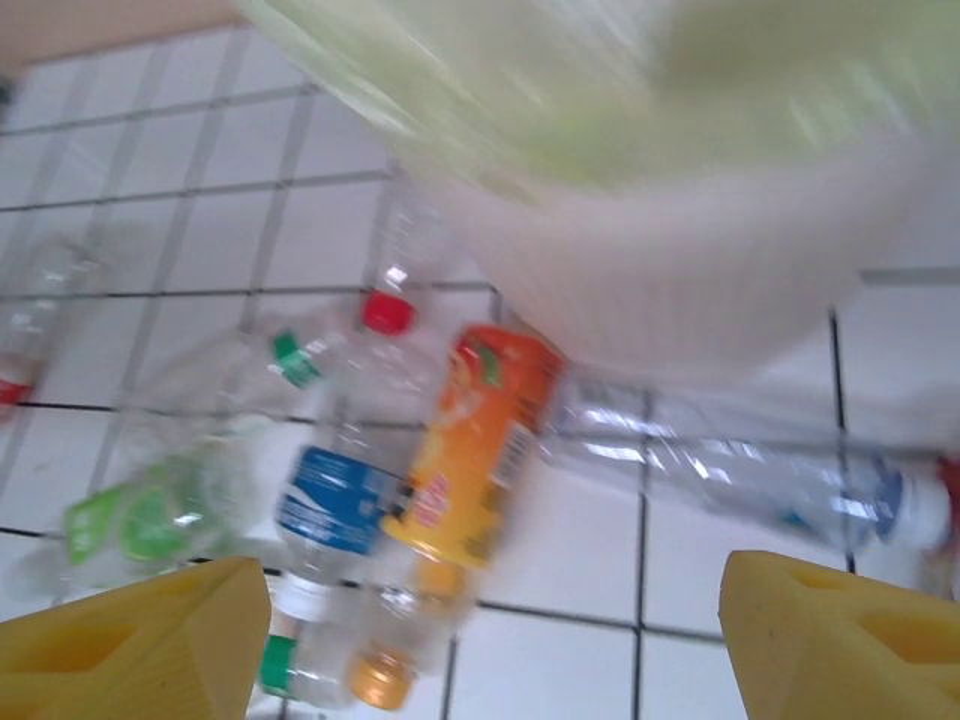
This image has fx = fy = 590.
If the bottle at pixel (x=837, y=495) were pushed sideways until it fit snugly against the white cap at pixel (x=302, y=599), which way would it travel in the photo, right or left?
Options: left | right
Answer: left
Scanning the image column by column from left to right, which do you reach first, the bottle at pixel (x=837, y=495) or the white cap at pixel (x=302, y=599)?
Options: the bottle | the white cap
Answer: the white cap
